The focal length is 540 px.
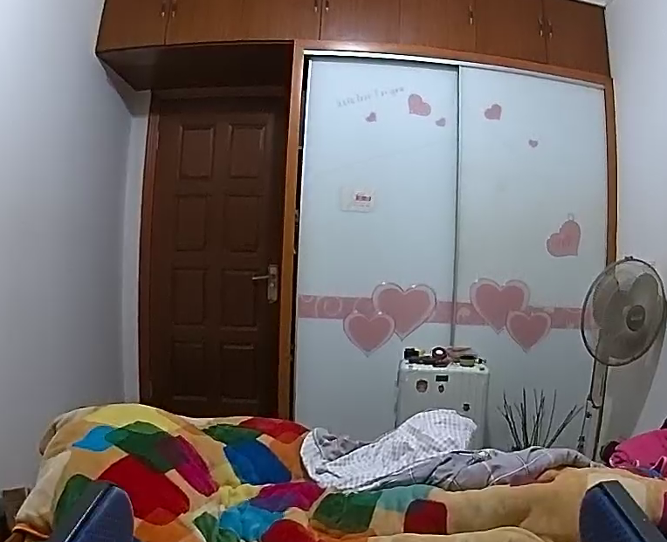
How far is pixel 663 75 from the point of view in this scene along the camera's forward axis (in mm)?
1871

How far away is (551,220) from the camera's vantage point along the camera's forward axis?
2363mm

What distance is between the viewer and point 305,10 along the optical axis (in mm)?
2349

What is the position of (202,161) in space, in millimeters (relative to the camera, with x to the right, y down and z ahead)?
(-751, -644, 3006)

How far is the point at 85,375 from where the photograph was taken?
243.7cm

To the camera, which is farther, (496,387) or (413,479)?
(496,387)

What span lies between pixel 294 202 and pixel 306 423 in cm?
98.8

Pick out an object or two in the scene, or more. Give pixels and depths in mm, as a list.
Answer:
- fan [623, 312]: 1822 mm
- colourful quilt [286, 496]: 1012 mm

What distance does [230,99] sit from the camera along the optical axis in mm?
3009

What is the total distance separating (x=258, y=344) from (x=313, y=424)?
758mm

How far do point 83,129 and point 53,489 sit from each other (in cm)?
195.7

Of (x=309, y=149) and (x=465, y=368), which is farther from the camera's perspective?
(x=309, y=149)

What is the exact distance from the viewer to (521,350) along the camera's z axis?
92.32 inches

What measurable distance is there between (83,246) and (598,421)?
2.511m

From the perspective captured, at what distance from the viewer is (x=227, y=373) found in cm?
298.8

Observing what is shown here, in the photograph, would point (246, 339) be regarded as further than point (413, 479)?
Yes

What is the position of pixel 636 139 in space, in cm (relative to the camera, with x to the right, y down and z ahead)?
(137.7, -64.5, 214.3)

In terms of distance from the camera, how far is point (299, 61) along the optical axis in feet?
7.684
